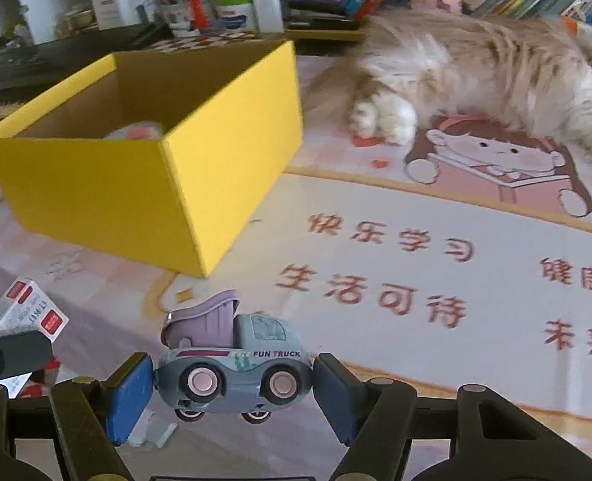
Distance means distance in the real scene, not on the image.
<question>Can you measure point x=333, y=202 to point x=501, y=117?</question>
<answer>approximately 25.9 cm</answer>
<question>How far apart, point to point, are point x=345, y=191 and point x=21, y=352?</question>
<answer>approximately 29.7 cm</answer>
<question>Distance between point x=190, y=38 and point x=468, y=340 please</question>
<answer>approximately 71.6 cm</answer>
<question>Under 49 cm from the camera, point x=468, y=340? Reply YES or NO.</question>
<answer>YES</answer>
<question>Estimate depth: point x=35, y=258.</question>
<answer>approximately 34.1 cm</answer>
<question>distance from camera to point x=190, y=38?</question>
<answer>approximately 72.2 cm</answer>
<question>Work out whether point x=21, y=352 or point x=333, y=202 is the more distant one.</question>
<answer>point x=333, y=202</answer>
